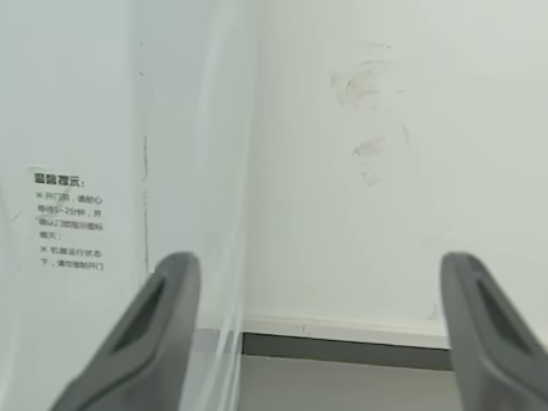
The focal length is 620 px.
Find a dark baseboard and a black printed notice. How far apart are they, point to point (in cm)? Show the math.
Dark baseboard: pixel (260, 344), depth ≈ 104.0 cm
Black printed notice: pixel (72, 219), depth ≈ 28.5 cm
Offset in the image plane ≈ 19.2 cm
Depth offset = 104.0 - 28.5 = 75.5 cm
Total distance = √(offset in the image plane² + depth offset²) = √(19.2² + 75.5²) = 77.9 cm
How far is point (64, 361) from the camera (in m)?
0.32
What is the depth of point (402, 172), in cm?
93.0
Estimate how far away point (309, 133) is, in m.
0.91
